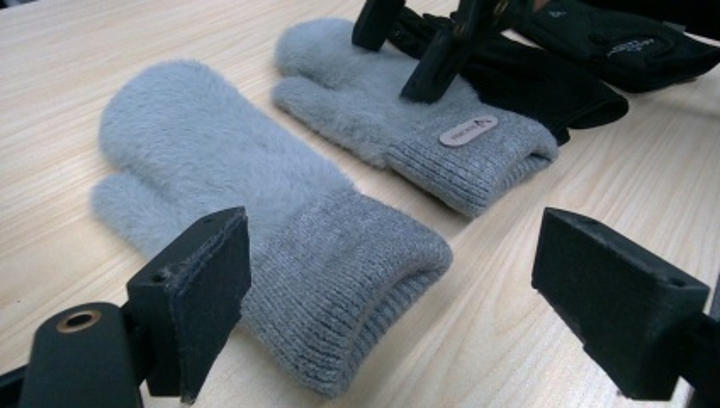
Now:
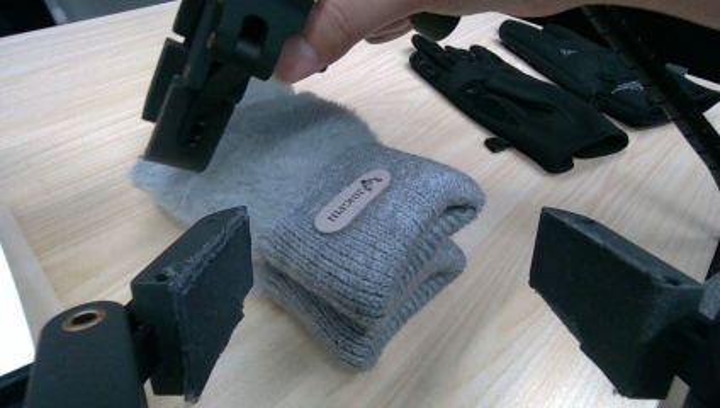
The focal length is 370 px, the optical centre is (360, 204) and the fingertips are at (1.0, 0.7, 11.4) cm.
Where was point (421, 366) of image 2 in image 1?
[406, 384]
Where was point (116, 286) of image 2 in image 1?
[41, 311]
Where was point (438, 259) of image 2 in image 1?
[418, 253]
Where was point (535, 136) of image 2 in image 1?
[526, 108]
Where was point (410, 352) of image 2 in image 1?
[391, 368]
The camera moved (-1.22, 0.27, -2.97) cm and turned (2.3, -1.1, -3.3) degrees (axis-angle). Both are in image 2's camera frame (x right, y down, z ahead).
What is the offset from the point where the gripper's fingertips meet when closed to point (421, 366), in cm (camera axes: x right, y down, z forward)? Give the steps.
Same point in image 1: (406, 384)
Lens distortion: small
Without the rotation = (406, 384) rotated by (-2.3, 1.1, 3.3) degrees = (403, 406)
Shift in y = 406 - 366 = 40 px
Pixels from centre = 406 - 204 = 202 px
Depth = (focal length × move down - pixels from centre × move ahead) / shift = (370 × 0.27 - 202 × (-2.97)) / 40 = (99.9 - (-599.94)) / 40 = 699.84 / 40 = 17.5 cm
Right of the camera = (x - centre x) × depth / focal length = (421 - 360) × 17.5 / 370 = 2.9 cm
Down from the camera = (y - centre y) × depth / focal length = (366 - 204) × 17.5 / 370 = 7.7 cm
Offset = (right, down, depth) - fingertips = (2.9, 7.7, 17.5) - (1.0, 0.7, 11.4) = (1.9, 7.0, 6.1) cm
Between the fingers? no
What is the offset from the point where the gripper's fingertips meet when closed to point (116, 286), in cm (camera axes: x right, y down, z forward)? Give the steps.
Same point in image 1: (41, 311)
Lens distortion: small
Without the rotation = (41, 311) rotated by (-2.3, 1.1, 3.3) degrees = (44, 307)
Shift in x = 44 - 116 = -72 px
Pixels from centre = 44 - 360 = -316 px
Depth = (focal length × move right - pixels from centre × move ahead) / shift = (370 × (-1.22) - (-316) × (-2.97)) / (-72) = (-451.4 - 938.52) / (-72) = -1389.92 / (-72) = 19.3 cm
Right of the camera ≈ -12.9 cm
Down from the camera ≈ 4.3 cm
Offset = (right, down, depth) - fingertips = (-12.9, 4.3, 19.3) - (1.0, 0.7, 11.4) = (-13.9, 3.6, 7.9) cm
Between the fingers? no
